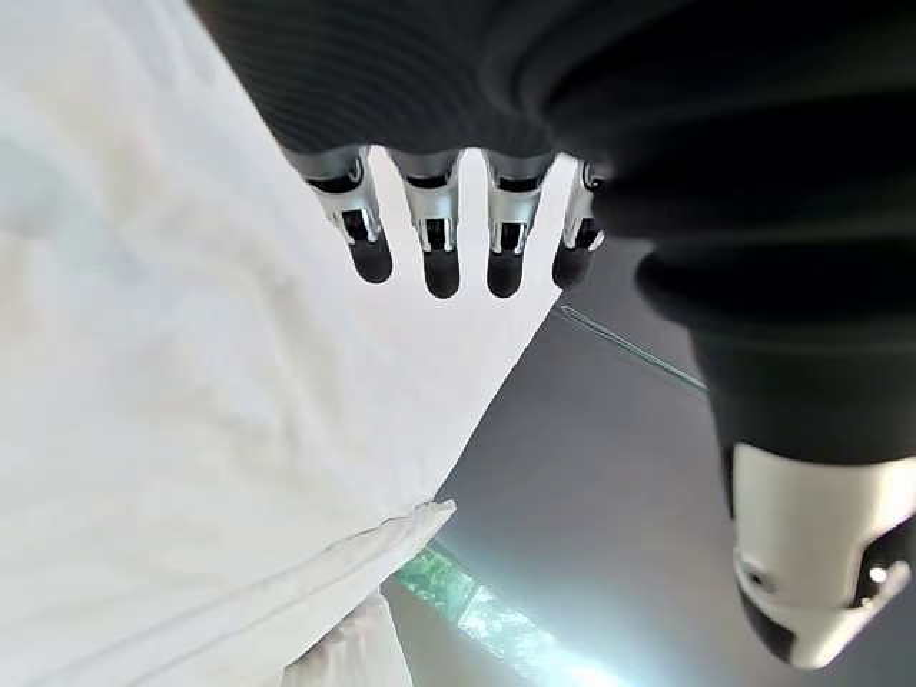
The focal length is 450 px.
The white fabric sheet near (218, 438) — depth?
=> 29.7 centimetres
